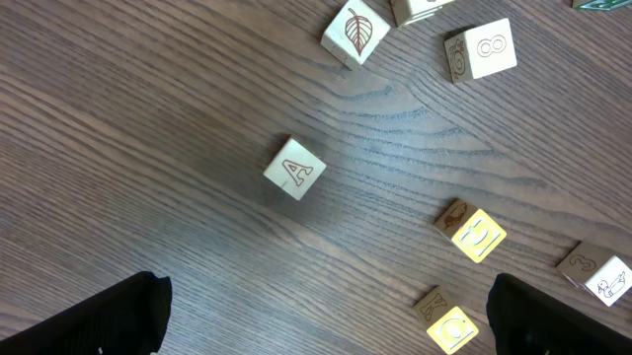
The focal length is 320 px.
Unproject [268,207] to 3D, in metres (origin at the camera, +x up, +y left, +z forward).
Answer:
(-0.022, 0.037, 0.241)

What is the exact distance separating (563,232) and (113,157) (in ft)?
1.161

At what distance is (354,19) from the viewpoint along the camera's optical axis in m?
0.192

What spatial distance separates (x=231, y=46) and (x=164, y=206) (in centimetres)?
12.5

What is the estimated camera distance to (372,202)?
0.805ft

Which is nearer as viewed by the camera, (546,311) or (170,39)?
(546,311)

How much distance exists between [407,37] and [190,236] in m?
0.215

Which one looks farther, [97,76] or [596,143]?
[596,143]

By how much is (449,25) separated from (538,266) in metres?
0.207

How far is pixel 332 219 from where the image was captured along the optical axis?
246 mm

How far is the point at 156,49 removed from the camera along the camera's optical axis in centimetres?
21.7

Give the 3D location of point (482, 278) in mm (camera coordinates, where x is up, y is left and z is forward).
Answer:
(-83, -136, 263)

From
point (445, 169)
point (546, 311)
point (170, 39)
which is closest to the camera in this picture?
point (546, 311)

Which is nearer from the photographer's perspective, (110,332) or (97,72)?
(110,332)

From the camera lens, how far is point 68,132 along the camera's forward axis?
8.78 inches

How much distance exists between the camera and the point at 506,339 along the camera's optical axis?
85 millimetres

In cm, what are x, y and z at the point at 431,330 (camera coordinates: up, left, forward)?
(-11.2, -8.3, 23.4)

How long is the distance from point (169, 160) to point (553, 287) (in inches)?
12.84

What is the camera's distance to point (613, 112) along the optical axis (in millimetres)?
244

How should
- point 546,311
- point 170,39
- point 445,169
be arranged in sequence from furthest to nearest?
point 445,169
point 170,39
point 546,311

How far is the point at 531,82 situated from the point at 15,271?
0.412 m

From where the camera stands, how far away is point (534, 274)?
0.265 metres

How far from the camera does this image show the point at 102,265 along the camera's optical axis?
0.794ft
